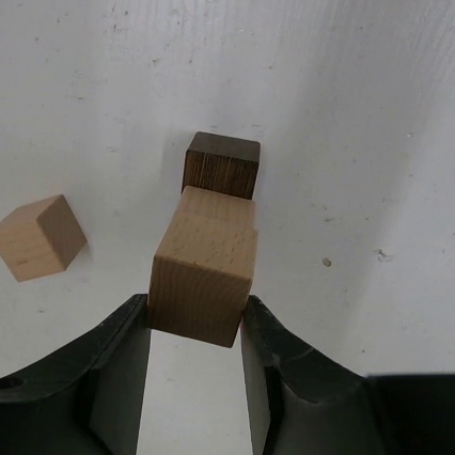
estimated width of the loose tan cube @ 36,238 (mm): 40
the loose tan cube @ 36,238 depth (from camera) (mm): 194
